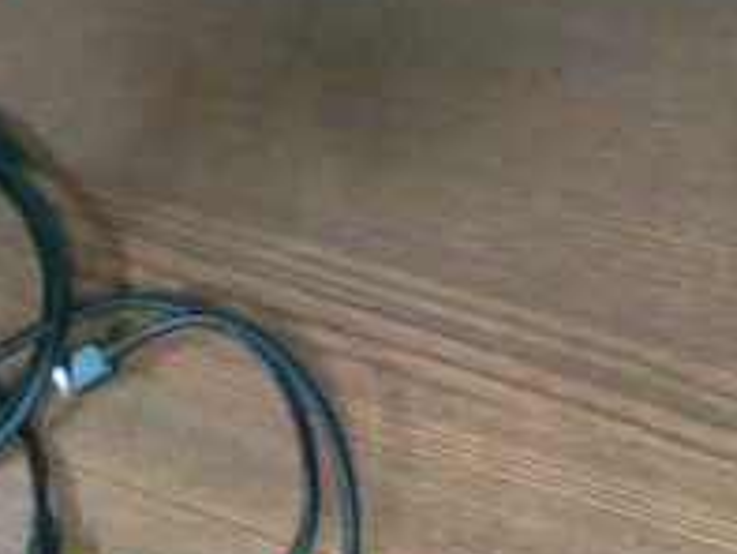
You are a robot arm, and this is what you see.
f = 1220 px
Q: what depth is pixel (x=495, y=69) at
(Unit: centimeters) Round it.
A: 46cm
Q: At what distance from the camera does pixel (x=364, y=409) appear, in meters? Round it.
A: 0.43m
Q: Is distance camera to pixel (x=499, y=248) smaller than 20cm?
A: no
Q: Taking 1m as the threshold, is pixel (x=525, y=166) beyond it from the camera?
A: no
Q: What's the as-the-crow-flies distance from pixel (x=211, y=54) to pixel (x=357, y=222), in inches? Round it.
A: 4in
